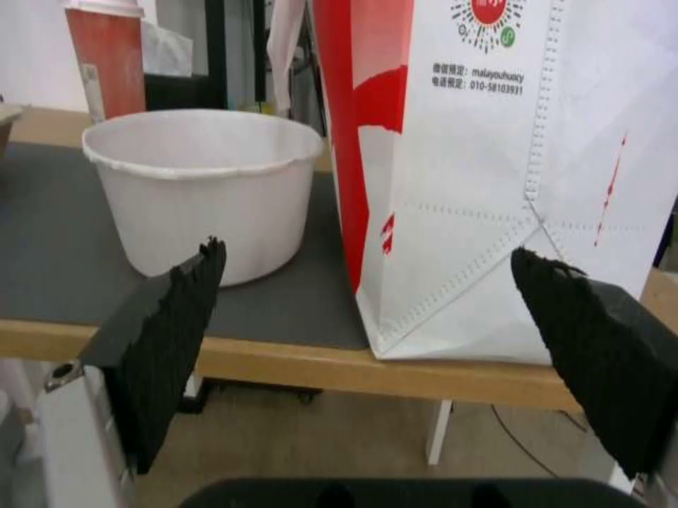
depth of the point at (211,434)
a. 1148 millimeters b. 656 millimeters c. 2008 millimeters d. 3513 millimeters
a.

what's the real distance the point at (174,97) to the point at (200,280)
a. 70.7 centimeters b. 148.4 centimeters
a.

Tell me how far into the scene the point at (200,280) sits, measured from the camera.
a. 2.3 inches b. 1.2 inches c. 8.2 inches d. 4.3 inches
d.

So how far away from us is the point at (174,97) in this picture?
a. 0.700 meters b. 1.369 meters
a.

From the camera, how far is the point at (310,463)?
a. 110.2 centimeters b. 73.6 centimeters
a.

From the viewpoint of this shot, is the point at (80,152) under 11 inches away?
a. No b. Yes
a.

